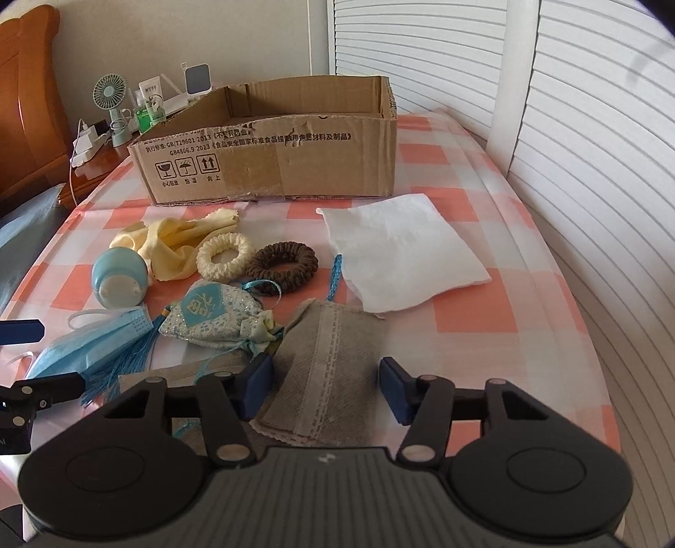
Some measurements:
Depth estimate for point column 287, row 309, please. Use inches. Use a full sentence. From where the picture was taken, point column 287, row 309 is about 7.9 in away.
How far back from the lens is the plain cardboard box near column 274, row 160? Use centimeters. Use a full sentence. In camera coordinates, the plain cardboard box near column 274, row 160 has a depth of 25.0 cm.
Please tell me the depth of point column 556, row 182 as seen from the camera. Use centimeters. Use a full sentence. The distance from the camera to point column 556, row 182 is 28.4 cm.
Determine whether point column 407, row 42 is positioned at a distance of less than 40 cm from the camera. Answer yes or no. no
